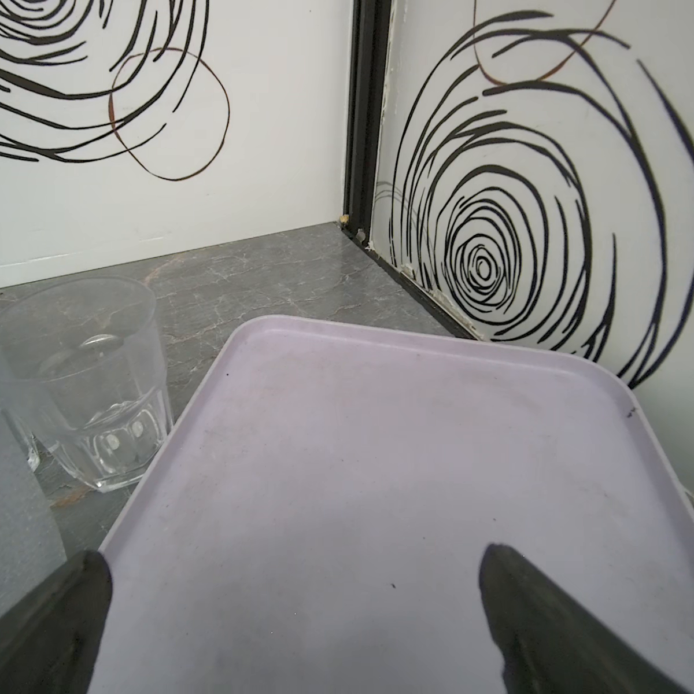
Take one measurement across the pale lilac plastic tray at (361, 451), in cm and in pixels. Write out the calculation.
True size: about 28.3 cm
Opposite edges: (128, 505), (689, 505)
Size in the image = 689 - 128 = 561 px
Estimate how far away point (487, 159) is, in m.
0.327
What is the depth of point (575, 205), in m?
0.265
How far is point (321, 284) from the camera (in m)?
0.381
